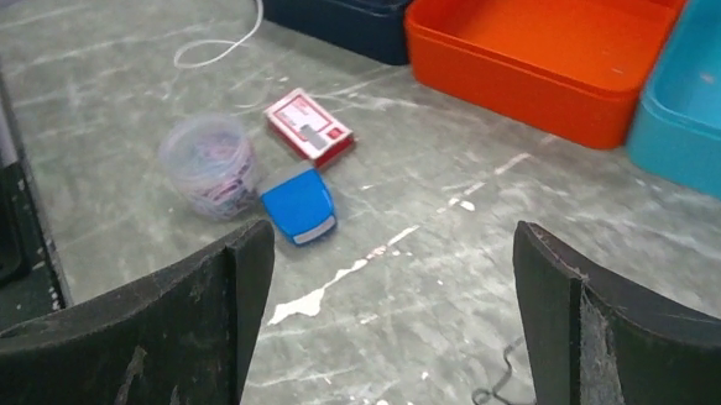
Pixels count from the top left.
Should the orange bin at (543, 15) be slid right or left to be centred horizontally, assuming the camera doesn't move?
Left.
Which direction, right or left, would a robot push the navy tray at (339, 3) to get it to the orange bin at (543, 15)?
Right.
